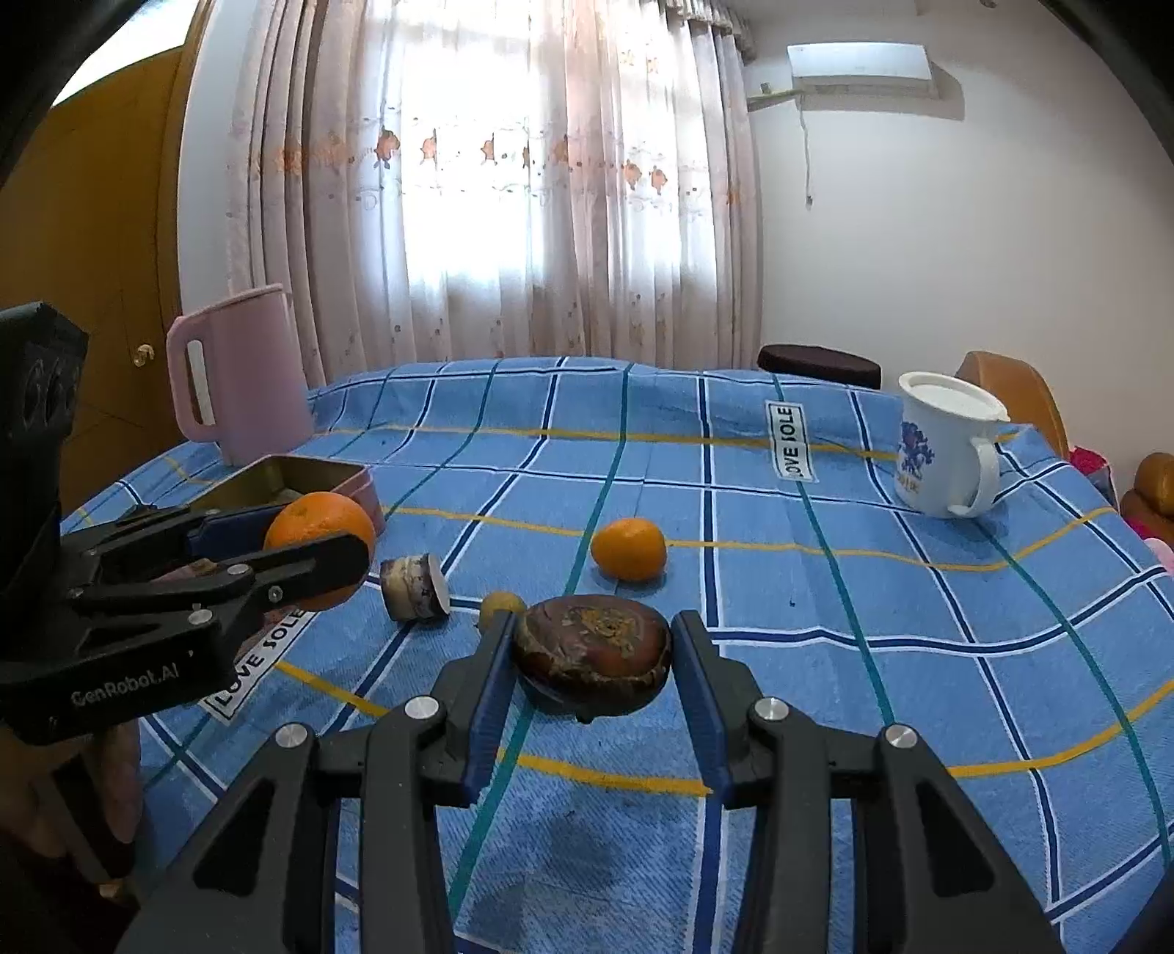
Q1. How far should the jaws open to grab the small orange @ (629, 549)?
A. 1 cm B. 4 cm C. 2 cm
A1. B.

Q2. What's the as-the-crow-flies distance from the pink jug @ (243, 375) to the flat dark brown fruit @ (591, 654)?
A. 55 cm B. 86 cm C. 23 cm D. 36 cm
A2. A.

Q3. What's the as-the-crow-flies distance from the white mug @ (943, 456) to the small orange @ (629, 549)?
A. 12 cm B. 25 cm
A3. B.

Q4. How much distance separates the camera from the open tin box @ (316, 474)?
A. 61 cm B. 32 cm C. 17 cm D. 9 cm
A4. B.

